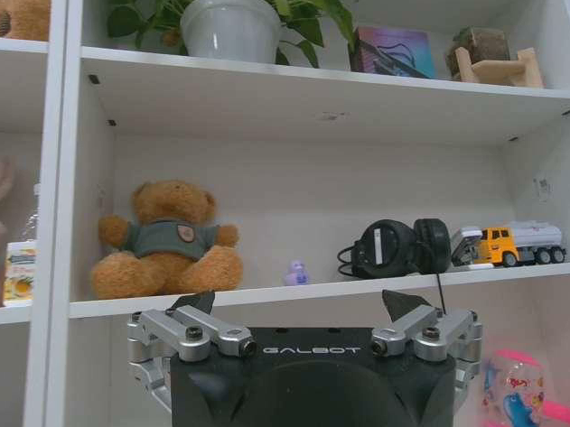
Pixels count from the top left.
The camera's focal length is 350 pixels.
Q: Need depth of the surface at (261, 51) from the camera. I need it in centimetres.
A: 59.2
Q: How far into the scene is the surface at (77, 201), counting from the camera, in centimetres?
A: 45.3
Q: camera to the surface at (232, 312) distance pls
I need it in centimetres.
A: 68.0
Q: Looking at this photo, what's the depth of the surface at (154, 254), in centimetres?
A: 54.9
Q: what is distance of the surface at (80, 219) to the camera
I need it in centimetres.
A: 46.3
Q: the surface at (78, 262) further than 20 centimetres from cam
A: Yes.
